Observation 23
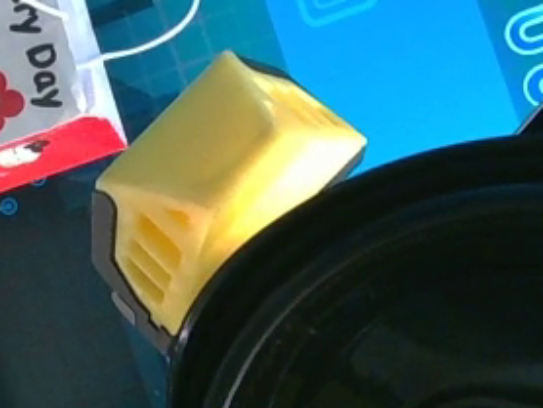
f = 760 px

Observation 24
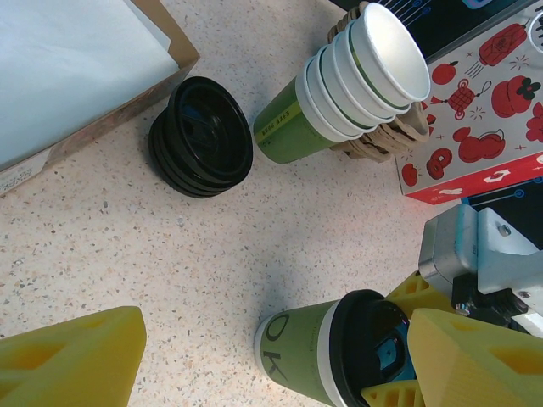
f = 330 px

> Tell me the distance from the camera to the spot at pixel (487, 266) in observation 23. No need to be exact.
94 millimeters
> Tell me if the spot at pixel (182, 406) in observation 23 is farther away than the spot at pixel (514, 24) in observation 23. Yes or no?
No
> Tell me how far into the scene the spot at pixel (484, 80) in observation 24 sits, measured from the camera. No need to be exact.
482 millimeters
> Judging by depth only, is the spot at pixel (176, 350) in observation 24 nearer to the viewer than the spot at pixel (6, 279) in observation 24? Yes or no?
No
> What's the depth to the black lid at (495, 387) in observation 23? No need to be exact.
97 millimeters
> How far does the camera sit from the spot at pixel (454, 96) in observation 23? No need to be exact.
754 millimeters
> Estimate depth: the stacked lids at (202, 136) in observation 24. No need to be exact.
278 millimeters
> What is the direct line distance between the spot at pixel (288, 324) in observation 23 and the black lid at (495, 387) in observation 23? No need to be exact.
27 millimeters
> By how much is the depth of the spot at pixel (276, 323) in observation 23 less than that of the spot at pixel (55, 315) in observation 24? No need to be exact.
132 millimeters
